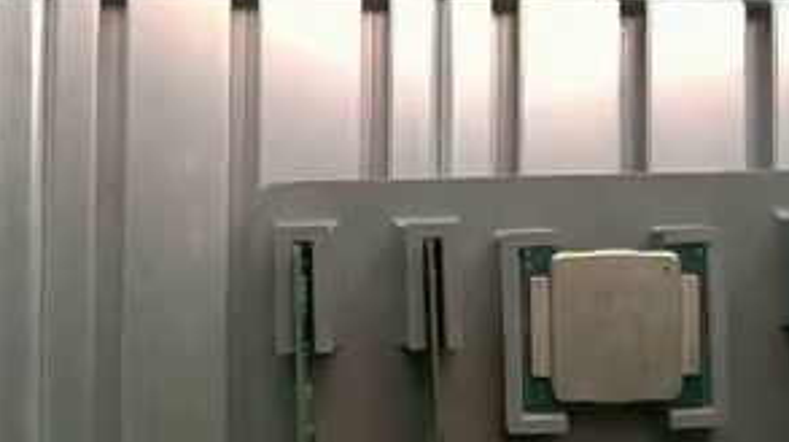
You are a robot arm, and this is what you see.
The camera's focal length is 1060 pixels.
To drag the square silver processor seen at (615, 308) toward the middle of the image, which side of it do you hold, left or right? left
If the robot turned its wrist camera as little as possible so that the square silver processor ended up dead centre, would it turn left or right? right
